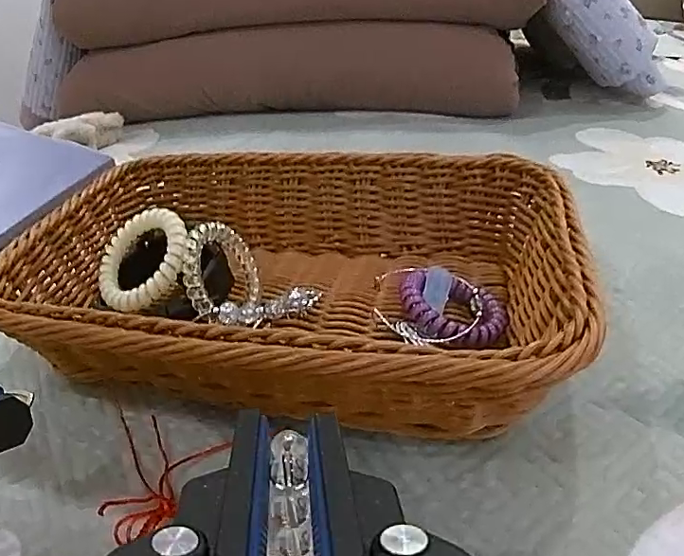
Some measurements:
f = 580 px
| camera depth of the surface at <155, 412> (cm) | 25.9 |
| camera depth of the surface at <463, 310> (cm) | 28.6 |
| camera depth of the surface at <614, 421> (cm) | 23.4 |
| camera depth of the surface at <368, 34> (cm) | 62.1 |
